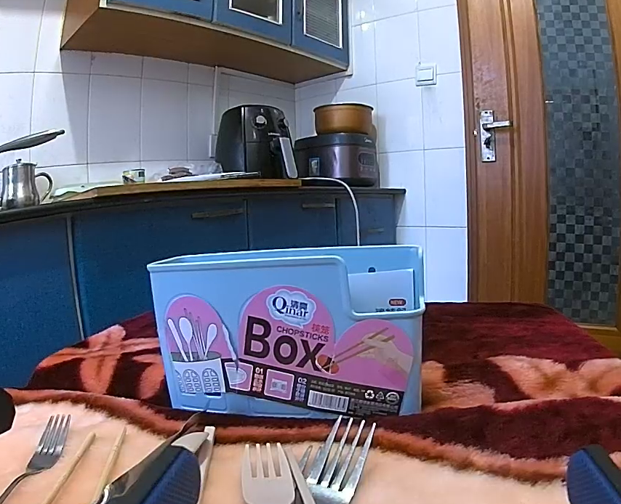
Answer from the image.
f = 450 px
what is distance between the spot at pixel (222,367) and the spot at pixel (83,19)
[cm]
118.9
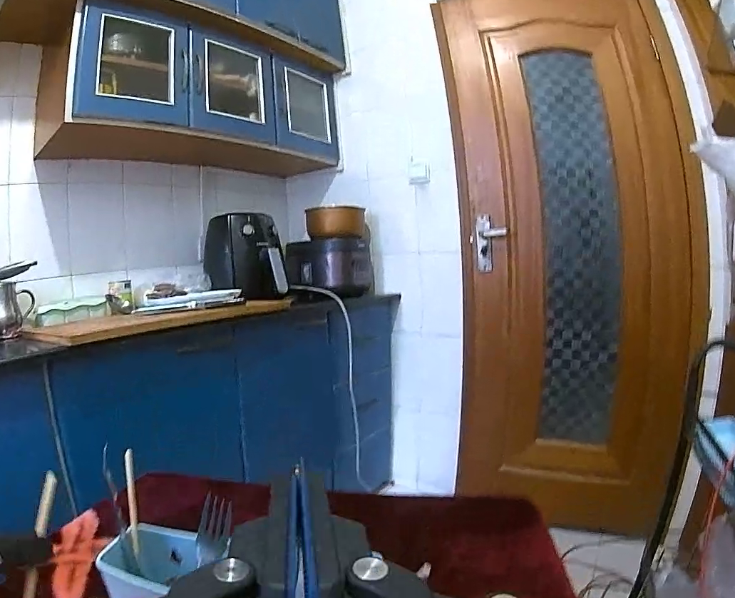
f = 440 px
what is distance between the box seen at (150,566) and the spot at pixel (572,235)
[cm]
135.3
